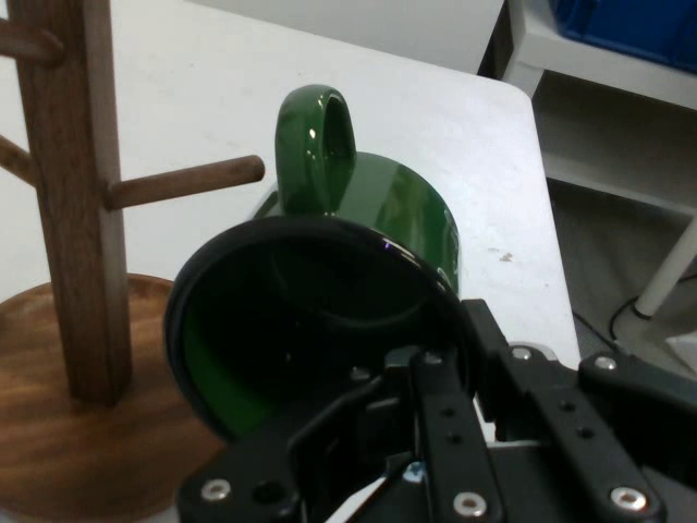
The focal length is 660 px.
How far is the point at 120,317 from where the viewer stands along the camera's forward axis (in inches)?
10.87

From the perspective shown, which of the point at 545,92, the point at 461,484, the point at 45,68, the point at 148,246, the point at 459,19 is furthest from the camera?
the point at 545,92

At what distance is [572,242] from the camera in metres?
1.466

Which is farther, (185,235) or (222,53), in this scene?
(222,53)

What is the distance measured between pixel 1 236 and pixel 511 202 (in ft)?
1.217

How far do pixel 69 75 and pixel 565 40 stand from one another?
1.034 m

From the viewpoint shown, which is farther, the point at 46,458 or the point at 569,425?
the point at 46,458

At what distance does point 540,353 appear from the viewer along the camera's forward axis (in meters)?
0.153

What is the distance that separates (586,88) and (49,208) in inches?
61.19

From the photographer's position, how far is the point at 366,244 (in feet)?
0.520

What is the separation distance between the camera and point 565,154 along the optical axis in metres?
1.345

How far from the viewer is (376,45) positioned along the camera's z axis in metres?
1.026

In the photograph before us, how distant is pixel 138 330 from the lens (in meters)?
0.337

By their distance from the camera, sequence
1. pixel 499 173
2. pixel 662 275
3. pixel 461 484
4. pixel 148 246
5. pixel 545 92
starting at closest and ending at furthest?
1. pixel 461 484
2. pixel 148 246
3. pixel 499 173
4. pixel 662 275
5. pixel 545 92

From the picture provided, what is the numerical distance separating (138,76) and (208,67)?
0.208ft

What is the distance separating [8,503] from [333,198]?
0.214m

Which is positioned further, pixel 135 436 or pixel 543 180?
pixel 543 180

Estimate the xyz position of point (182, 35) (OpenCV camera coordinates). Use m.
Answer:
(-0.154, -0.208, 0.613)

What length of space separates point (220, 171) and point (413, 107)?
1.402ft

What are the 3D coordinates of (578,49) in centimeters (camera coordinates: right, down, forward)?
(37.5, -34.6, 108.7)

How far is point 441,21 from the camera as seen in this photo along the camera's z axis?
1009 mm

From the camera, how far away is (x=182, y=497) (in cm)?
10.6

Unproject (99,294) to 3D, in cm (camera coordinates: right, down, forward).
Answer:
(-9.4, 1.3, 25.0)
